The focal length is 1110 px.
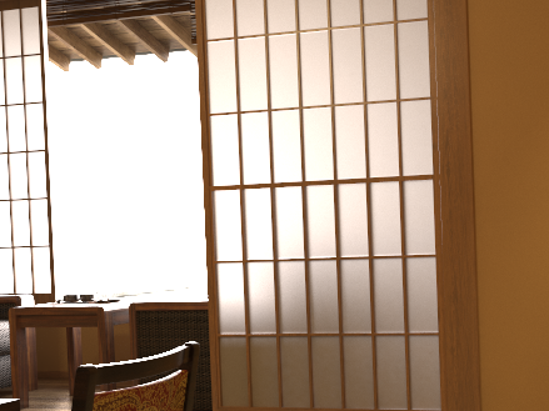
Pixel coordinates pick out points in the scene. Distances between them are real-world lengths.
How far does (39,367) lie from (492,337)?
11.9ft

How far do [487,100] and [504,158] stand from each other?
0.72 ft

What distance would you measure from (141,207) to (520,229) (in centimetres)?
997

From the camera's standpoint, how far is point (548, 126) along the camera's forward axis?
3924mm

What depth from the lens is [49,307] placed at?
5.45 meters

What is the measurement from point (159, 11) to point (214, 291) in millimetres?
2587

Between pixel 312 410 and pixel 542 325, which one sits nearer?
pixel 542 325

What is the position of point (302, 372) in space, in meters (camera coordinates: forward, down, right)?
(6.68, 1.01, 0.17)

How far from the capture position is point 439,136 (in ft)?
13.4

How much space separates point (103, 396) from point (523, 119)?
7.04ft

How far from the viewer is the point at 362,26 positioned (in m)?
4.25

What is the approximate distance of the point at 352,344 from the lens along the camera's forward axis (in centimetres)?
665

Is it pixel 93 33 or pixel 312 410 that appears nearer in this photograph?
pixel 312 410

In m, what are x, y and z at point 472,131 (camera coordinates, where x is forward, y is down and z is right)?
(4.04, -0.27, 0.72)

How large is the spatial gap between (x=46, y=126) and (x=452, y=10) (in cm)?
341

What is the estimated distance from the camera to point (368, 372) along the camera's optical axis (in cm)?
668

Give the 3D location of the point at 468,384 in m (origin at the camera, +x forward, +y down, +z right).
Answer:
(4.03, 0.66, 0.71)

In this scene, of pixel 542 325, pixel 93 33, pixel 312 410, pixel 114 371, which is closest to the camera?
pixel 114 371

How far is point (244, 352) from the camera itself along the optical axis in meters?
6.74

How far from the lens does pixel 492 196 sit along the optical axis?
4.01 m

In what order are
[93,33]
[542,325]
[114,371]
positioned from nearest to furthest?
[114,371] < [542,325] < [93,33]

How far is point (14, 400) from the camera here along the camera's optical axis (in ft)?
10.6
